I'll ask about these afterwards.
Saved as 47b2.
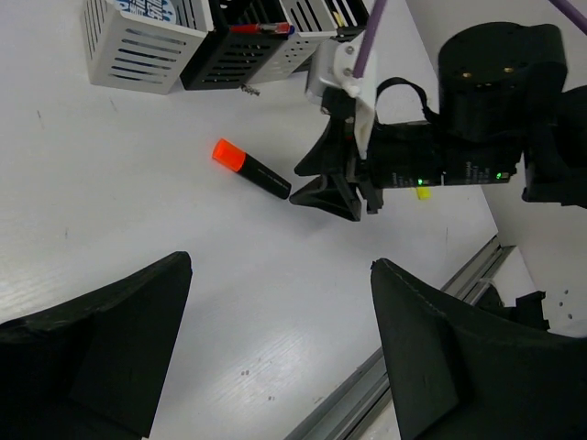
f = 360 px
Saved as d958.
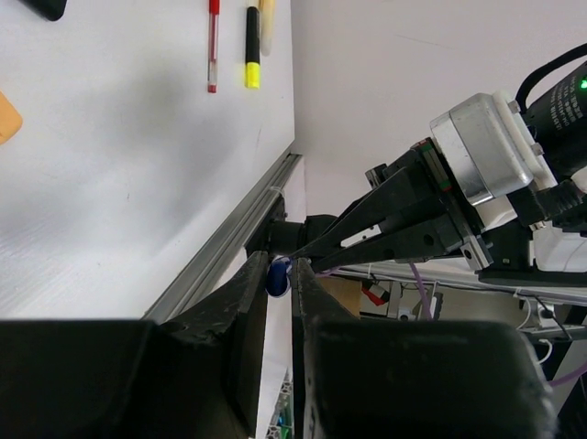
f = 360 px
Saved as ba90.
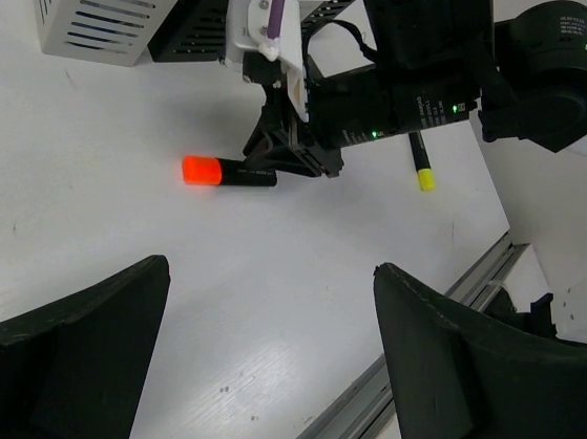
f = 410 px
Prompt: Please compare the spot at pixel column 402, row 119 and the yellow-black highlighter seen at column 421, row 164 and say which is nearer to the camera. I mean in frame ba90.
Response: That's the spot at pixel column 402, row 119.

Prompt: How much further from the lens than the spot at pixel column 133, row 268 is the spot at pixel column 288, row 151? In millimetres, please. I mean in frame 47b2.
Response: Roughly 153 millimetres farther from the camera.

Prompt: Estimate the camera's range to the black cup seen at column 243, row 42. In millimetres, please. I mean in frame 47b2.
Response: Around 347 millimetres.

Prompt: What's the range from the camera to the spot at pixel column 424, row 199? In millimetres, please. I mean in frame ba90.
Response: The camera is 654 millimetres from the spot at pixel column 424, row 199.

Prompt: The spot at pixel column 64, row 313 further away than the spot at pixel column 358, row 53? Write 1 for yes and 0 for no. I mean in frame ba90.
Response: 0

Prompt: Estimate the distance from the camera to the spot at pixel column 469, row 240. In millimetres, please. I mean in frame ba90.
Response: Roughly 720 millimetres.

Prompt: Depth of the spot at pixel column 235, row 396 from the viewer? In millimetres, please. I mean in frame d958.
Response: Its depth is about 70 millimetres.

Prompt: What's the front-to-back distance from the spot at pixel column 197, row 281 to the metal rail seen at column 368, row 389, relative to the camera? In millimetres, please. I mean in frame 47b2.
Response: Just about 109 millimetres.

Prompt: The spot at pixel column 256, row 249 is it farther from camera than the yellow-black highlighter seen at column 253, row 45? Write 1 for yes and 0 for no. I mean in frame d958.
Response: 1

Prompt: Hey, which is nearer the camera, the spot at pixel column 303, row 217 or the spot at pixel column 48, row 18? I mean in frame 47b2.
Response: The nearer one is the spot at pixel column 48, row 18.

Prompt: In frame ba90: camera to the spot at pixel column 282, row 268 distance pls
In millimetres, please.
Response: Depth: 436 millimetres.

